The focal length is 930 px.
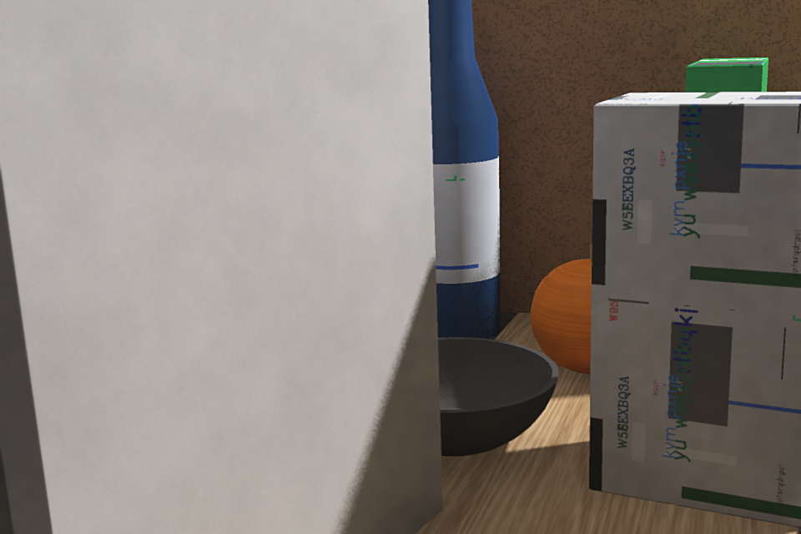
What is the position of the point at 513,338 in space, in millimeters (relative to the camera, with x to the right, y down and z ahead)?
(73, 46, 603)

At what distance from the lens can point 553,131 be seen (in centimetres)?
62.0

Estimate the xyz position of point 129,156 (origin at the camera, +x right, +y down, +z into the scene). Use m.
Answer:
(-0.068, -0.028, 0.236)

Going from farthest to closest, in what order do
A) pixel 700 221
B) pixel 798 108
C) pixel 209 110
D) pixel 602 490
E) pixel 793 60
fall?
pixel 793 60, pixel 602 490, pixel 700 221, pixel 798 108, pixel 209 110

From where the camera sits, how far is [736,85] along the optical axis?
0.485 m

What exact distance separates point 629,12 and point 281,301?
394 millimetres

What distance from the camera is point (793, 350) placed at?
1.151 feet

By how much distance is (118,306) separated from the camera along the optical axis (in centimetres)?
23.8

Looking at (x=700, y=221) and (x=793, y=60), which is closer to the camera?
(x=700, y=221)

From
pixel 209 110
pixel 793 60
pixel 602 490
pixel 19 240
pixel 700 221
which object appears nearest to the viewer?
pixel 19 240

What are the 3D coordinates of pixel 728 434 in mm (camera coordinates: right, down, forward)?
(130, 66, 369)

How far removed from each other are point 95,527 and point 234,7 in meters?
0.144

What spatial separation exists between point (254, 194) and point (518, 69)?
14.79 inches

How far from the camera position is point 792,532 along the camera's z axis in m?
0.363

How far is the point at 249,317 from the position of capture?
27.9 cm

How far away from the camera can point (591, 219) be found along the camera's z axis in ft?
2.067

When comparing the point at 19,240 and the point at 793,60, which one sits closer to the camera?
the point at 19,240

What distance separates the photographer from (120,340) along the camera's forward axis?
0.240 meters

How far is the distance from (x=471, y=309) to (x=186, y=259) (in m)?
0.352

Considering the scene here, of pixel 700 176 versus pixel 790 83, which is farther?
pixel 790 83

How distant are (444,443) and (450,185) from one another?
0.660ft

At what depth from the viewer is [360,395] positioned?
1.086 feet

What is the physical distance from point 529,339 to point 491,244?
66 mm
